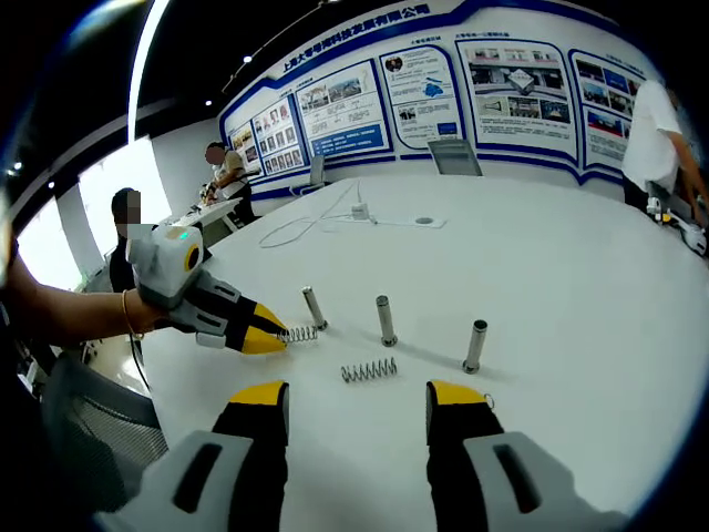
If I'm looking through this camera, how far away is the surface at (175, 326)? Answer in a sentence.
The surface at (175, 326) sits 18.4 cm from the camera.
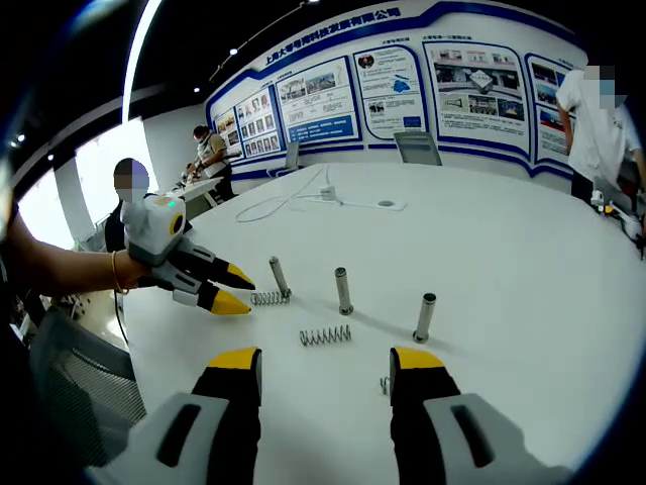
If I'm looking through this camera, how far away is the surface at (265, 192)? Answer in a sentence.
The surface at (265, 192) sits 82.7 cm from the camera.
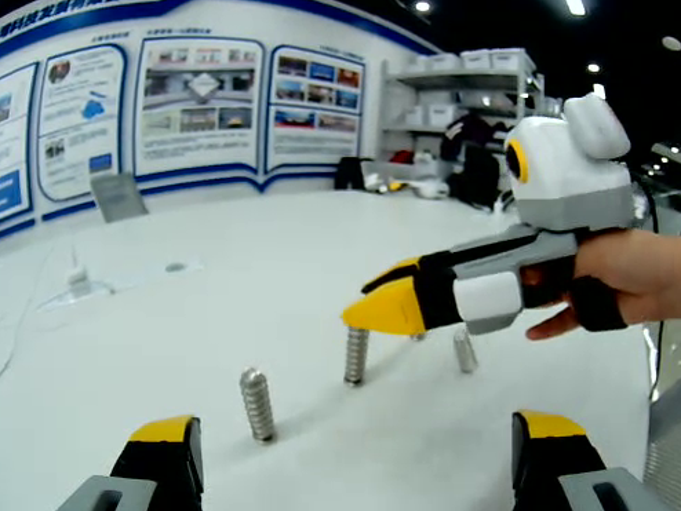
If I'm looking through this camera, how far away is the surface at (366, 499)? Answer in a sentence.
The surface at (366, 499) sits 12.1 cm from the camera.
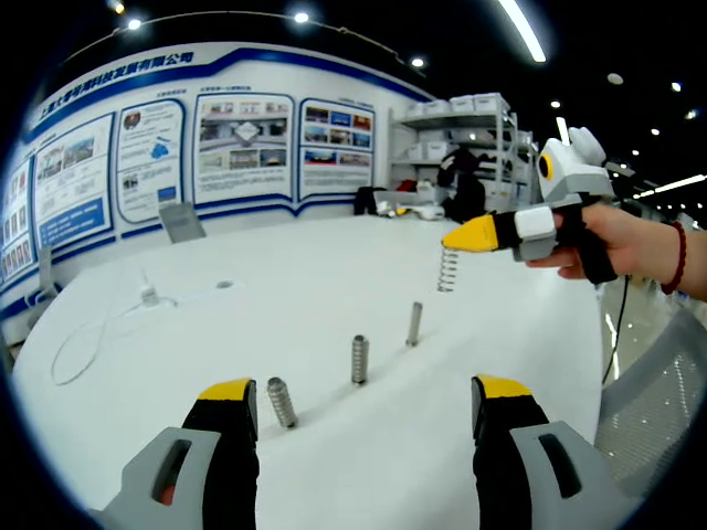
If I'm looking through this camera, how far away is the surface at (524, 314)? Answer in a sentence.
The surface at (524, 314) sits 33.7 cm from the camera.
